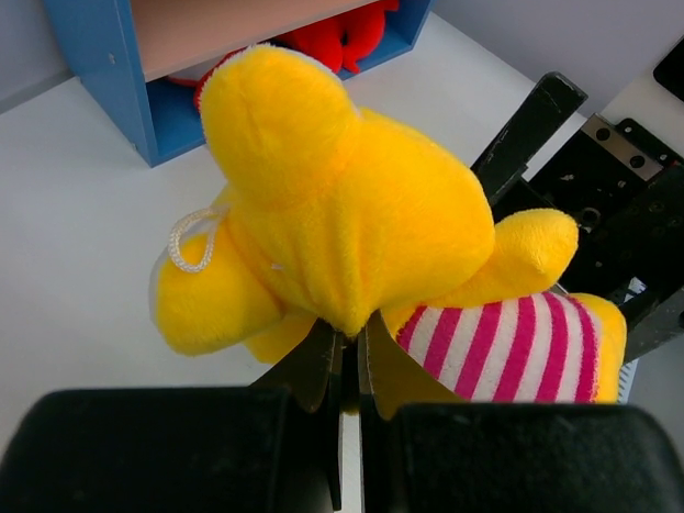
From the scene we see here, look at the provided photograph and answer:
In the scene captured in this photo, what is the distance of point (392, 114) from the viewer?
68.5cm

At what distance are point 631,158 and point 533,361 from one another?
12.6 cm

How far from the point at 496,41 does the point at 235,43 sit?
589 millimetres

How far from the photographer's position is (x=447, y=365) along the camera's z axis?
0.463 ft

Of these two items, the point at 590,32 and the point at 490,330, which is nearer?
the point at 490,330

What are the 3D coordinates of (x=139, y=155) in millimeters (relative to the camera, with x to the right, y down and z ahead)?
(-254, -127, 539)

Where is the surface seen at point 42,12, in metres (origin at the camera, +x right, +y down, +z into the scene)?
(-0.349, -0.284, 0.501)

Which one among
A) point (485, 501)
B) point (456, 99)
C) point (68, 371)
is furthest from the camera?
point (456, 99)

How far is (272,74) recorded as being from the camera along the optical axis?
10.2 centimetres

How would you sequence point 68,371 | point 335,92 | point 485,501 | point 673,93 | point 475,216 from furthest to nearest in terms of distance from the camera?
point 68,371 > point 673,93 > point 475,216 > point 335,92 > point 485,501

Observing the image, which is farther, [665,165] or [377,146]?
[665,165]

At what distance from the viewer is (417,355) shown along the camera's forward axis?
0.465 feet

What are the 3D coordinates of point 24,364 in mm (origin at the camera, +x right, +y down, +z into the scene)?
(-301, 102, 406)

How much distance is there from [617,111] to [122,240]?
47.6 cm

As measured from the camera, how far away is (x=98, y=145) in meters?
0.532

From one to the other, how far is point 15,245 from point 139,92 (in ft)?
0.687

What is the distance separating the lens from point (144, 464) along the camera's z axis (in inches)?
1.22

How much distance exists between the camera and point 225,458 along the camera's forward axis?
0.031 m

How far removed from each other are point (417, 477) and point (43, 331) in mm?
498

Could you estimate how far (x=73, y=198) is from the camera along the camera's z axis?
0.493m

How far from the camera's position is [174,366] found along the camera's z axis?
17.22 inches

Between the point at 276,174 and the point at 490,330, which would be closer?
the point at 276,174

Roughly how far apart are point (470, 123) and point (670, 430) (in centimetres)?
52.7
